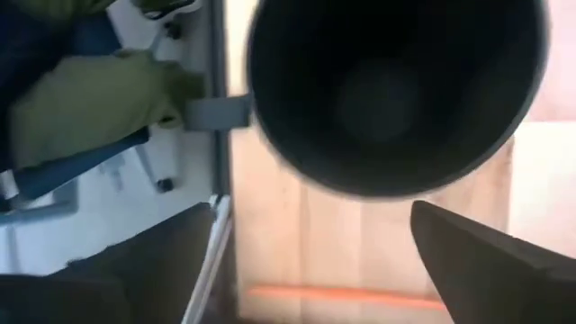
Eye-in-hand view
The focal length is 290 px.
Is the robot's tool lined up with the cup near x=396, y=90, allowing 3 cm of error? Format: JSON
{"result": false}
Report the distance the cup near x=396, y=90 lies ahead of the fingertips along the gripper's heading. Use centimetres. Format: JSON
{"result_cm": 10.6}
